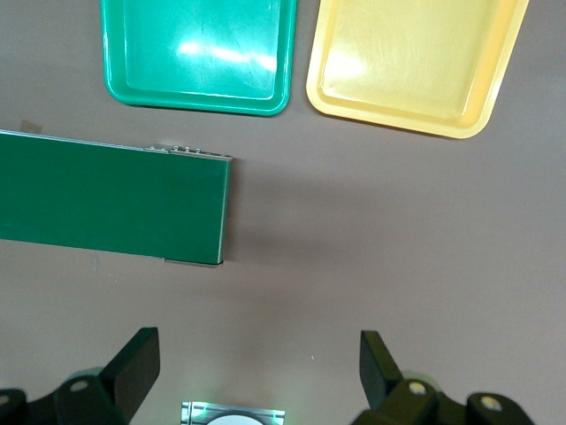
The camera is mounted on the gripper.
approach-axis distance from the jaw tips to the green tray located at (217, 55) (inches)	13.6
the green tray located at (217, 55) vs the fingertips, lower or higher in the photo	higher
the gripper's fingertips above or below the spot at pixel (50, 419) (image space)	above
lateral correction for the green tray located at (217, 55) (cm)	8.2 to the left
